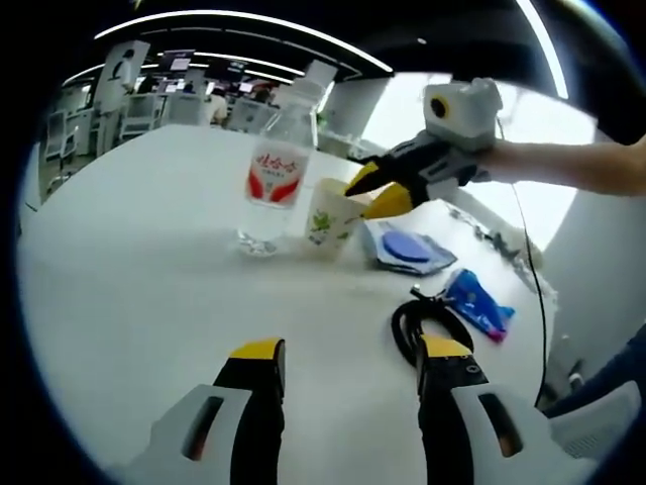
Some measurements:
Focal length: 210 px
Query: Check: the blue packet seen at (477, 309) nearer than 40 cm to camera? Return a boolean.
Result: true
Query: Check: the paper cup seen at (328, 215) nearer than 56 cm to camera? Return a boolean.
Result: true
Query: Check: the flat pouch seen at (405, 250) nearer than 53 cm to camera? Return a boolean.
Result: true
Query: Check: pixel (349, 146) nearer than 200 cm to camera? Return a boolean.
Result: false
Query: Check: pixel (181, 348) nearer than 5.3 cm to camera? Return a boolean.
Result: false
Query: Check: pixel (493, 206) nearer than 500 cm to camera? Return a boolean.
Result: true
